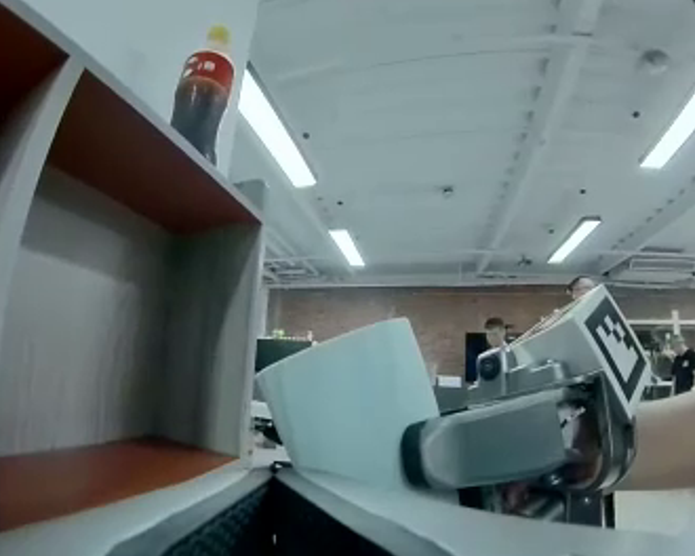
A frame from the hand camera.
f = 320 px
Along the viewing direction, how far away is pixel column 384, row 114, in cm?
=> In camera coordinates, pixel column 384, row 114 has a depth of 228.8 cm.
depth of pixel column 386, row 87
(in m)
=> The range from the camera to pixel column 386, row 87 is 2.049 m.
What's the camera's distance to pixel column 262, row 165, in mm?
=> In this image, the depth of pixel column 262, row 165 is roughly 2798 mm.
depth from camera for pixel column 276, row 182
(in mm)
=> The camera sees pixel column 276, row 182 at a depth of 3075 mm.
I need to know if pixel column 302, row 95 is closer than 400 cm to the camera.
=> Yes
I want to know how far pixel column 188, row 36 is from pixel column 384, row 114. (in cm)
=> From pixel column 188, row 36 to pixel column 384, row 114 it is 211.1 cm.
